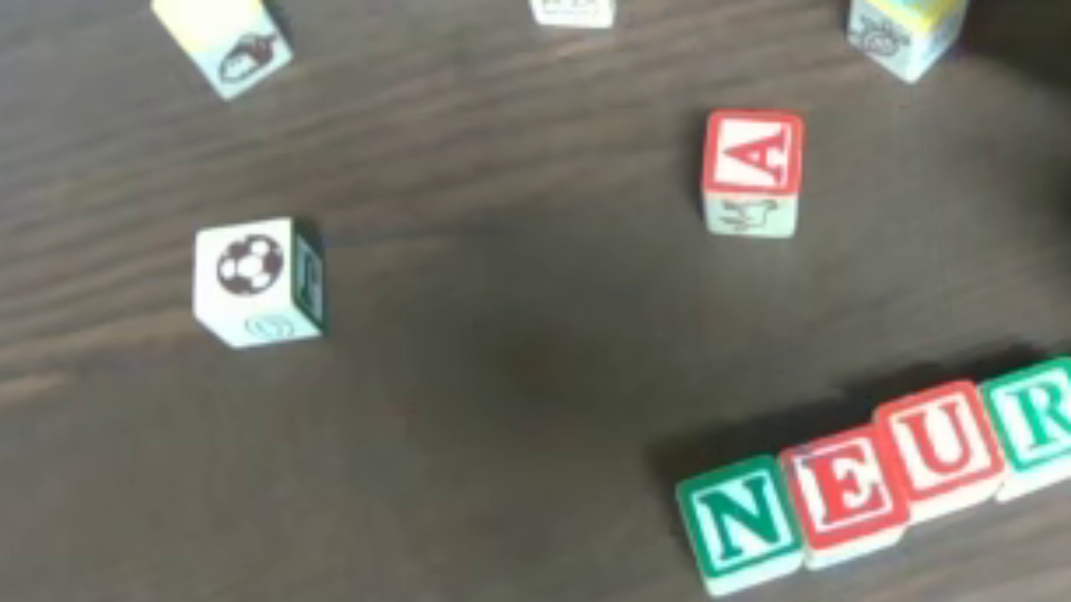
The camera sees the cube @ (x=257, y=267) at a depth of 34.9 centimetres.
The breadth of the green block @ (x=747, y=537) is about 2.9 centimetres.
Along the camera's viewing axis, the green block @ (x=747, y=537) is 31.2 centimetres out.
